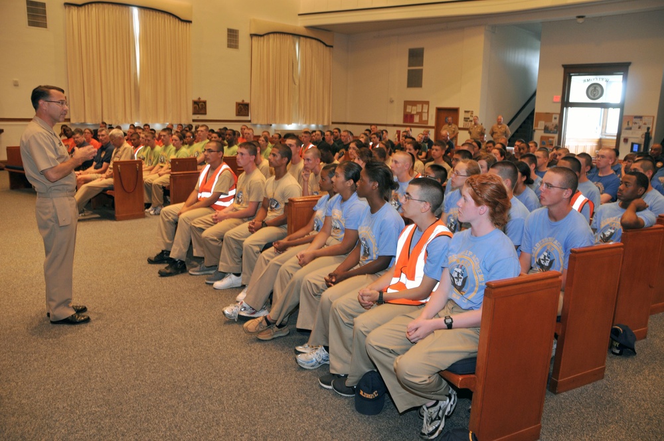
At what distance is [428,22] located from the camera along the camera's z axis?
51.3ft

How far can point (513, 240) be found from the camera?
3.55 metres

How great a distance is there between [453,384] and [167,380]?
170 cm

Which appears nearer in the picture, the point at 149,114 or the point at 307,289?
the point at 307,289

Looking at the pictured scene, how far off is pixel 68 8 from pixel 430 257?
42.8ft

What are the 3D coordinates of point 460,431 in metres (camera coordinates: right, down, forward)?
(0.60, 0.98, 2.44)

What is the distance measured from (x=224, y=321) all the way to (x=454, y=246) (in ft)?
6.92

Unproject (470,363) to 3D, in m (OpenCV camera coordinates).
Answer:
(0.66, 0.69, 2.50)

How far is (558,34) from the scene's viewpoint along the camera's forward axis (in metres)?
14.2

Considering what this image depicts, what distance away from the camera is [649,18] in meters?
12.6

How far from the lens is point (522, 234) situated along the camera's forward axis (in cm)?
343

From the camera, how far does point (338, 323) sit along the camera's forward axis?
3.14 meters

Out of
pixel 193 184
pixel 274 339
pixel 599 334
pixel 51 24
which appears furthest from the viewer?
pixel 51 24

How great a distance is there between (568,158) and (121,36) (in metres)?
12.3

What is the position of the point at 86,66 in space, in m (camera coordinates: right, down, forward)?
(-6.11, -3.85, 13.01)

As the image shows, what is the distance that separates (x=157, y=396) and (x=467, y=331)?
5.75 ft

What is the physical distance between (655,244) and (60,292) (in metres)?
4.37

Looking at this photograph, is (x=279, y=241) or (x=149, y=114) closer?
(x=279, y=241)

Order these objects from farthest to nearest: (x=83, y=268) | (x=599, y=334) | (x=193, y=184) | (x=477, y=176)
(x=193, y=184) > (x=83, y=268) > (x=599, y=334) > (x=477, y=176)

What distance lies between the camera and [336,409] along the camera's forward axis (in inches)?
114

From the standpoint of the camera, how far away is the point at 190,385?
3082mm

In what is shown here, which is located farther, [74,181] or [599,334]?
[74,181]

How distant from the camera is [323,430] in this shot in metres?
2.68
